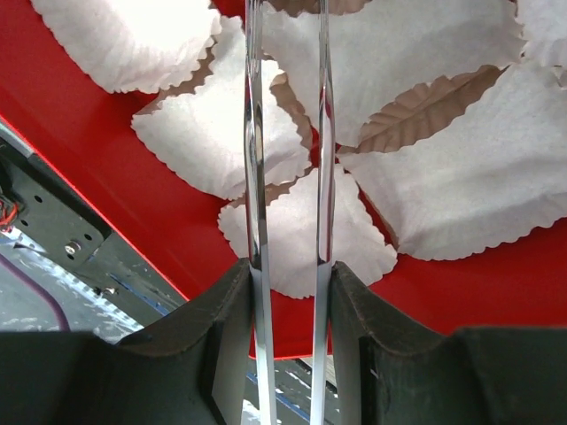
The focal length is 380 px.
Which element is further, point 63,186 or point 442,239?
point 63,186

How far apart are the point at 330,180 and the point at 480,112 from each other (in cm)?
6.3

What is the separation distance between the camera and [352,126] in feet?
0.508

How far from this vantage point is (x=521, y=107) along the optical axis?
13.7 centimetres

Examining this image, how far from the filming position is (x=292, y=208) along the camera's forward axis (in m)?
0.195

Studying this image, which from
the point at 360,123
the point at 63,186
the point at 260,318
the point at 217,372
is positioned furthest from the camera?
the point at 63,186

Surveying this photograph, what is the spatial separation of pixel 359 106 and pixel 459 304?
0.296ft

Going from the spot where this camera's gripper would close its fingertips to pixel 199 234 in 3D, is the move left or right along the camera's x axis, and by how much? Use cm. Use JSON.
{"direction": "left", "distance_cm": 4.6}

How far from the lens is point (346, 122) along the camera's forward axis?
155 mm

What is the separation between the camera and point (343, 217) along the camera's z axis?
18.5 centimetres

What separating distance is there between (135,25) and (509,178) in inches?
6.75

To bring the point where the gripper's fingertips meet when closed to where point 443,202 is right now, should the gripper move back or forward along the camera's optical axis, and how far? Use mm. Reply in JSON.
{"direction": "forward", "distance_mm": 23}

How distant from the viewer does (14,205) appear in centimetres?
27.2

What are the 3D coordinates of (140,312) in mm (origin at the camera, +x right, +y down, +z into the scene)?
(-124, 87, 336)

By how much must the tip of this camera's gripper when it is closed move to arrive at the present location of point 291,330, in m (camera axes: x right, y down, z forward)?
(0.002, 0.043, 0.053)

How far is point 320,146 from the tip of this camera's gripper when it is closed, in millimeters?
49

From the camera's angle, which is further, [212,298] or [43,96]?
[43,96]

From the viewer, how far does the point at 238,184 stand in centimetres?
20.2

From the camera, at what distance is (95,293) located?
33.3 cm

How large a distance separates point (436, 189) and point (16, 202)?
10.84 inches

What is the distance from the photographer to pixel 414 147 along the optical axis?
0.531 feet

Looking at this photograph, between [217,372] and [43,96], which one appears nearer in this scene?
[217,372]

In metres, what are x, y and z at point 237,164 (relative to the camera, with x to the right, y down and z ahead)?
(-0.023, -0.024, 0.195)

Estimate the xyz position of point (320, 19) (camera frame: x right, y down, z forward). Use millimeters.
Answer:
(13, -66, 132)

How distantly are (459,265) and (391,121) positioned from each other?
0.243ft

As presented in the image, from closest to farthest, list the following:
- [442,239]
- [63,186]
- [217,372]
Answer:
[217,372], [442,239], [63,186]

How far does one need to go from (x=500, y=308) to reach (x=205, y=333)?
11.8 cm
